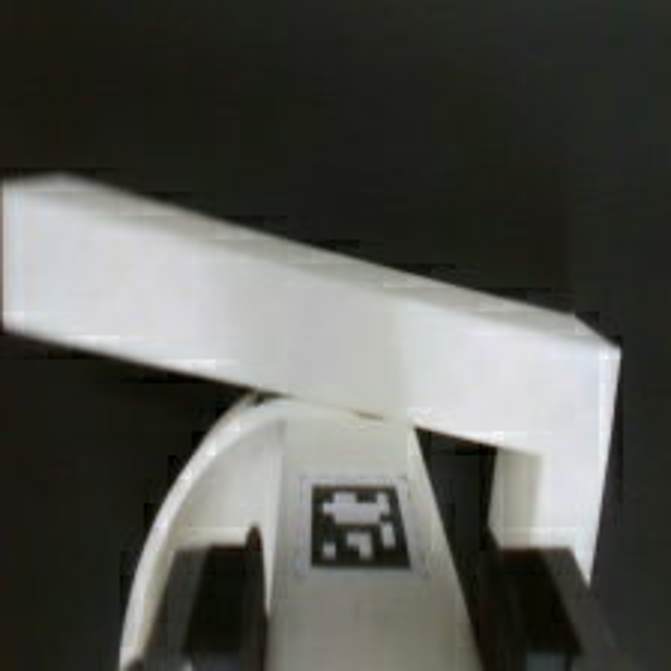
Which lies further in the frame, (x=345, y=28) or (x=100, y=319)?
(x=345, y=28)

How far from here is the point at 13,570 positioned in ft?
0.546

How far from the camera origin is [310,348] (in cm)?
13.1

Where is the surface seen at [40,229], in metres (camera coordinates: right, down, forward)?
(-0.077, -0.015, 0.122)

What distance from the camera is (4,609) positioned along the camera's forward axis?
16.8cm

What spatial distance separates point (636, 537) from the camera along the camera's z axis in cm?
17.7

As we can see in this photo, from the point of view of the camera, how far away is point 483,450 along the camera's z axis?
17.0 centimetres

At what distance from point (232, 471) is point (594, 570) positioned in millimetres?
135

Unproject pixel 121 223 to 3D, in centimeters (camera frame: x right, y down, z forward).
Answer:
(-5.7, -1.6, 12.3)

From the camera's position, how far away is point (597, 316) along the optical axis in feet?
0.543

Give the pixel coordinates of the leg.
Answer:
[363, 516]

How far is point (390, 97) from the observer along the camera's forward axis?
15.3 cm

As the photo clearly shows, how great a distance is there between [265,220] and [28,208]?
6.5cm

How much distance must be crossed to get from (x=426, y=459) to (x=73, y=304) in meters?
0.114

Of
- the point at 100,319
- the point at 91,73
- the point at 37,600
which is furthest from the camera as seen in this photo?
the point at 37,600

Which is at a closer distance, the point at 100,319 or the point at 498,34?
the point at 100,319

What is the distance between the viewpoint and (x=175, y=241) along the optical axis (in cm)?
12.4

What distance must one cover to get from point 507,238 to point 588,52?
4.1 centimetres
